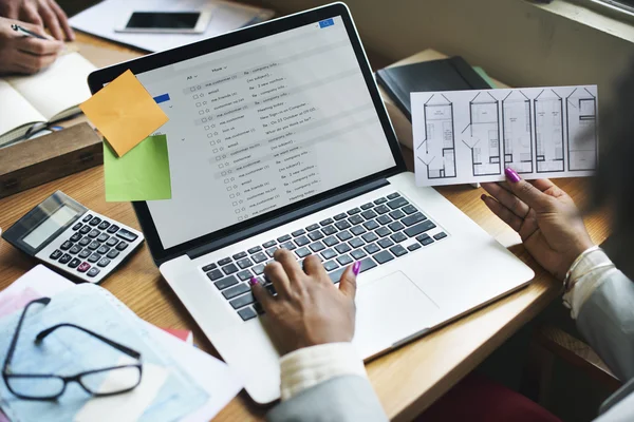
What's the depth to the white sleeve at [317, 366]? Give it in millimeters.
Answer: 903
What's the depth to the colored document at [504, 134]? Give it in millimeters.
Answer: 1093
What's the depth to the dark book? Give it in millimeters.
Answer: 1208
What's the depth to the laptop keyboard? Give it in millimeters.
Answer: 1031
